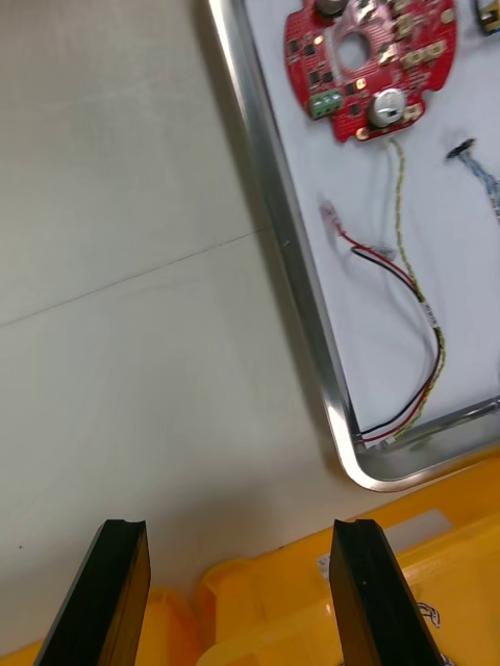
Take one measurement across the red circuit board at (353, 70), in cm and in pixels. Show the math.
Physical size ~ 9.3 cm
Edges: (288, 70), (449, 70)
Apparent size = 449 - 288 = 161 px
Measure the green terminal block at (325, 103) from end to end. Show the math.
Physical size ~ 1.9 cm
Edges: (309, 109), (342, 98)
Apparent size = sqrt((342 - 309)**2 + (109 - 98)**2) = 35 px
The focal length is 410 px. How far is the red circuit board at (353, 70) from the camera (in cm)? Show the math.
Depth = focal length * physical size / apparent size = 410 * 9.3 / 161 = 23.7 cm
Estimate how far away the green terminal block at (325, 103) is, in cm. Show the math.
Depth = focal length * physical size / apparent size = 410 * 1.9 / 35 = 22.3 cm
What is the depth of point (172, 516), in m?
0.282
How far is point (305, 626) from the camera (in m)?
0.241
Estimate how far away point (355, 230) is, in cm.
25.4
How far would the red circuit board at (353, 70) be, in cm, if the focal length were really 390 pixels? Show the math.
Depth = focal length * physical size / apparent size = 390 * 9.3 / 161 = 22.5 cm
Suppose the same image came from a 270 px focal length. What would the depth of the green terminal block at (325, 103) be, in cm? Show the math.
Depth = focal length * physical size / apparent size = 270 * 1.9 / 35 = 14.7 cm
